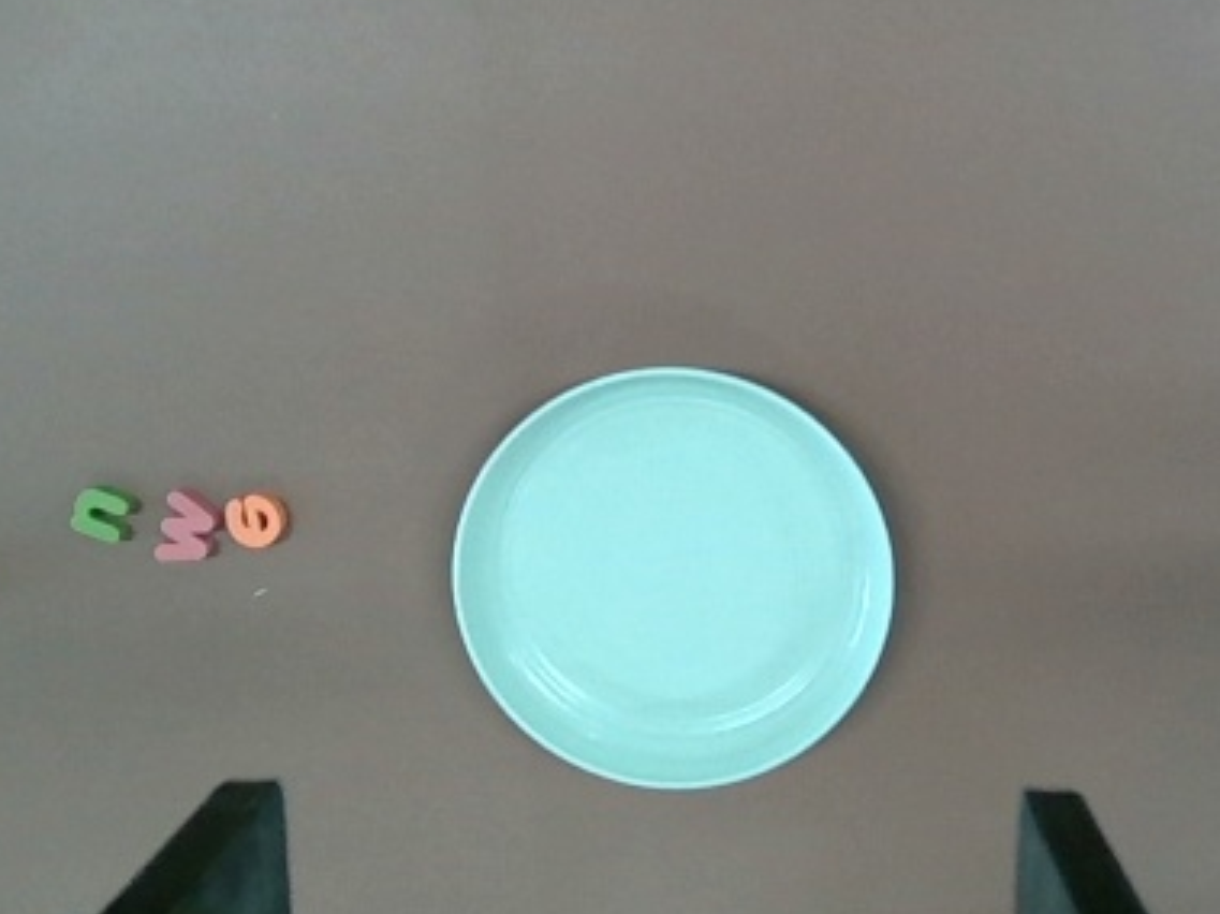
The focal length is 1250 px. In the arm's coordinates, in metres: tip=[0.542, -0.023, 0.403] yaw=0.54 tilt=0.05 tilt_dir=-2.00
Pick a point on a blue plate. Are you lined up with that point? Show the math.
Blue plate: at (667, 561)
Where the gripper would land: (751, 366)
Error right in the picture ≈ -0.040 m
Error up in the picture ≈ -0.092 m
Picture right, in the arm's axes = (cos(yaw), sin(yaw)) = (cos(0.54), sin(0.54)) = (0.858, 0.514)
Picture up, in the arm's axes = (-sin(yaw), cos(yaw)) = (-0.514, 0.858)
Move = error right * picture right + error up * picture up = -0.040 * (0.858, 0.514) + (-0.092) * (-0.514, 0.858) = (0.013, -0.099) m
Goal = tip + move = (0.542, -0.023) + (0.013, -0.099) = (0.555, -0.122) m
Distance to move = sqrt(0.013^2 + (-0.099)^2) = 0.100 m
Lined up (within 0.02 m)? 0.100 >= 0.02, so no
